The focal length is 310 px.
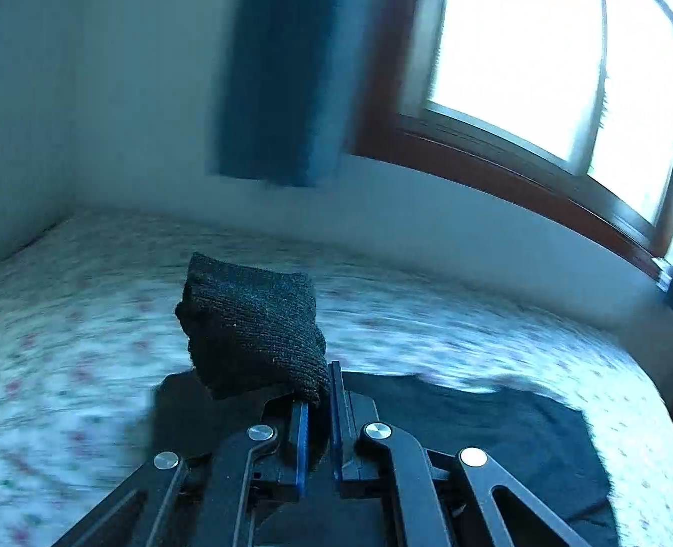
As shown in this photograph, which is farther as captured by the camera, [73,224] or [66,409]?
[73,224]

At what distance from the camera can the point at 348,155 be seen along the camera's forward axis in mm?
633

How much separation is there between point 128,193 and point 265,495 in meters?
0.858

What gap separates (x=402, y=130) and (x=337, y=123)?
0.577 ft

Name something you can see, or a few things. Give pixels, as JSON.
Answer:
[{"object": "dark knit garment", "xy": [252, 328]}, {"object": "bed", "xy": [41, 360]}]

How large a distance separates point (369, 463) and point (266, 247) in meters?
0.619

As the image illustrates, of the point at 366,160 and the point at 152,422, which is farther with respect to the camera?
the point at 366,160

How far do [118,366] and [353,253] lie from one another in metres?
0.548

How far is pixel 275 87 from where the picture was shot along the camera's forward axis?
443mm

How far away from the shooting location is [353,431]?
0.266 ft

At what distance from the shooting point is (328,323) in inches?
18.98

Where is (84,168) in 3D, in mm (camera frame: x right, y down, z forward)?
(-724, -326, 633)

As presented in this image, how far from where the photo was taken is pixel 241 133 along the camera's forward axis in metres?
0.478

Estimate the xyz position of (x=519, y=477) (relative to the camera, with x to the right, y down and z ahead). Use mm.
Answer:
(243, 253, 276)

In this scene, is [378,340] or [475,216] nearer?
[378,340]

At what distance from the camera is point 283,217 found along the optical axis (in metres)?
0.696

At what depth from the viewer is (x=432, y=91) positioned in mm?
621

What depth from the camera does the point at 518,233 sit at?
0.677 meters
